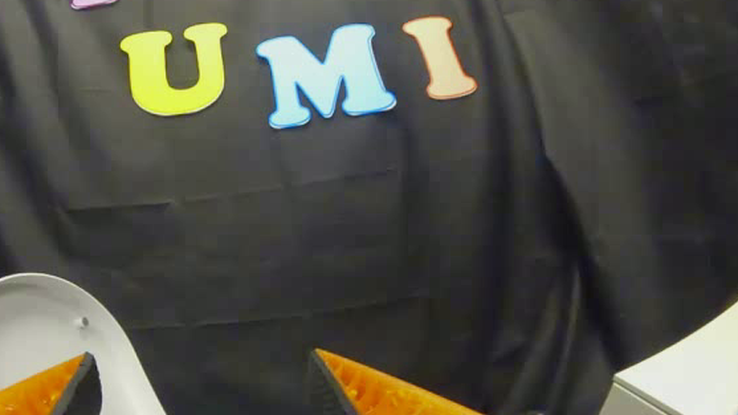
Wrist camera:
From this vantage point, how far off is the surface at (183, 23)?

1.147 m or so.

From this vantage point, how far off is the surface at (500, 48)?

1.345 m or so.

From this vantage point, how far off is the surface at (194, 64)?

1.126 m or so.

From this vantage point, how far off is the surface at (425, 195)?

1.239 m or so.

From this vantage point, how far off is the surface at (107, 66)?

1.045 m or so.

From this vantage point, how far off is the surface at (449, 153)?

1.273 m or so.

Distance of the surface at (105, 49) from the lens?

Its depth is about 1.054 m.

